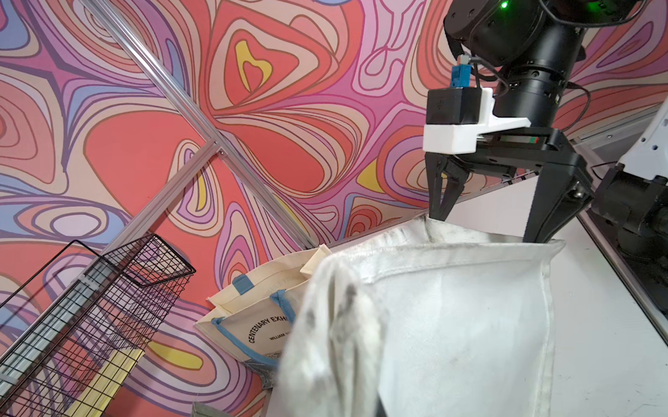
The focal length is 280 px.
z offset the point at (34, 355) from the point at (430, 132) (cm)	15.8
depth at the point at (184, 199) (cm)	70.3
how much farther the point at (639, 37) is than the point at (15, 324) (cm)	11.3
the point at (330, 107) depth from viewpoint (cm)	70.5
the point at (203, 344) depth from viewpoint (cm)	63.4
3D dist the point at (184, 199) to the point at (203, 344) (cm)	32.5
